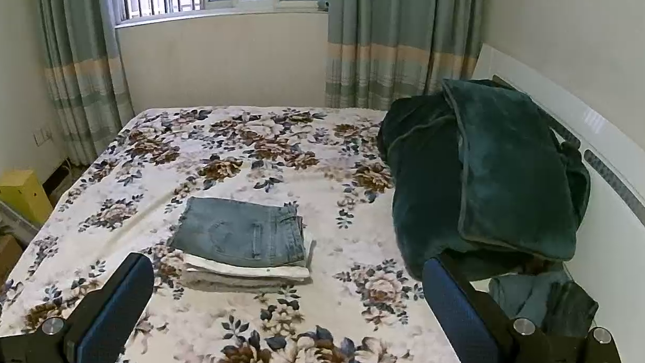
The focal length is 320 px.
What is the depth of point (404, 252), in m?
0.826
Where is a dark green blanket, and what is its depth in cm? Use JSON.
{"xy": [489, 188], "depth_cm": 68.2}
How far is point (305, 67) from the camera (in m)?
1.792
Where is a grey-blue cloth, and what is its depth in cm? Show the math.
Position in the image: (229, 231)
Endpoints: (177, 228), (302, 238)
Size in the image = √((302 − 177)² + (238 − 228)²) = 125 px
Physical size ≈ 30.7 cm
Distance = focal length × physical size / size in the image = 320 × 30.7 / 125 = 78.6 cm
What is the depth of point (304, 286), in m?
0.797
